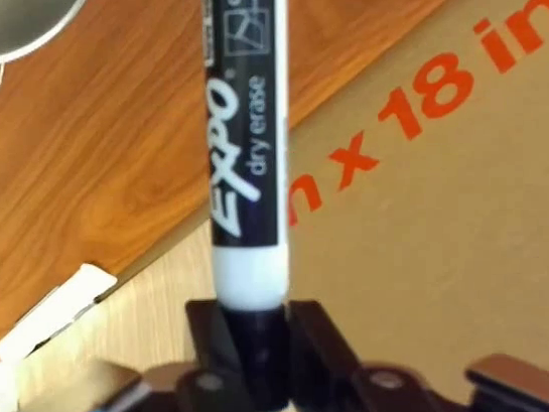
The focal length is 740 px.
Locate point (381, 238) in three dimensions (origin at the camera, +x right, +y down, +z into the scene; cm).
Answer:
(4.5, 1.4, 33.2)

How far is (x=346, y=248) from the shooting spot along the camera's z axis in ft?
1.121

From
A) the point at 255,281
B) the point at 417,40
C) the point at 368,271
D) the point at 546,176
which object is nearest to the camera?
the point at 255,281

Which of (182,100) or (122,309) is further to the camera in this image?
(122,309)

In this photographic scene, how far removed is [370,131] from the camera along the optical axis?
35.6cm

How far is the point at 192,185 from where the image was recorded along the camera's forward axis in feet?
1.305

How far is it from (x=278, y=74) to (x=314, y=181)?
8.56 inches

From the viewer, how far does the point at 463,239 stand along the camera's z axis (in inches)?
12.14

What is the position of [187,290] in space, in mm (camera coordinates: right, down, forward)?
(-47, 46, 404)

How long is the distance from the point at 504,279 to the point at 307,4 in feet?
0.459

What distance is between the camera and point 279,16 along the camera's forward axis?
149mm

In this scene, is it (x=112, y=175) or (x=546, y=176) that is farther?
(x=112, y=175)

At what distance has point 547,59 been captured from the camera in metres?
0.313

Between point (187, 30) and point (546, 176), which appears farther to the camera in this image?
point (187, 30)

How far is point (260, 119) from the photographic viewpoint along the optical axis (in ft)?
0.496

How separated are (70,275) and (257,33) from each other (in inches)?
12.53

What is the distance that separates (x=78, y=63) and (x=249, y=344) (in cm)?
21.1

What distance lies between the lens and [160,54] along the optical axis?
336 millimetres

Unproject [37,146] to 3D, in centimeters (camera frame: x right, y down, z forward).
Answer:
(-11.8, -3.1, 36.0)

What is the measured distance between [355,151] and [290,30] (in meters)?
0.063

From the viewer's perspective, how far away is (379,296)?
12.67 inches

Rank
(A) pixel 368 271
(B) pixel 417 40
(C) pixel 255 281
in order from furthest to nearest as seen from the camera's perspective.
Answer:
(B) pixel 417 40 → (A) pixel 368 271 → (C) pixel 255 281

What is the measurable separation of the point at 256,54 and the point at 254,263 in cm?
4.2
